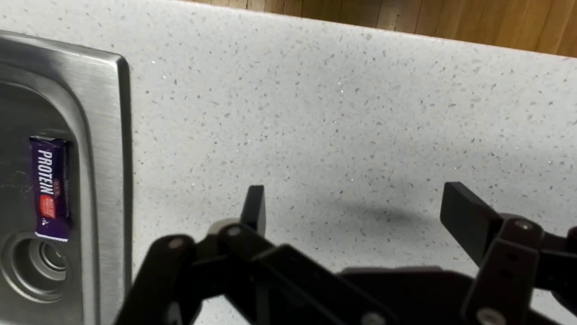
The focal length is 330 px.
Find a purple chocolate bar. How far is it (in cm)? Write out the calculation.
Location: (47, 147)
Endpoints: (34, 189), (67, 188)
Size in the image = sqrt((67 - 34)**2 + (189 - 188)**2) = 33 px
True size ~ 2.8 cm
Depth = focal length * true size / size in the image = 330 * 2.8 / 33 = 28.0 cm
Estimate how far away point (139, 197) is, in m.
0.270
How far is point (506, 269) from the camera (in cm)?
8.4
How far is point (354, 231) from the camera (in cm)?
25.4
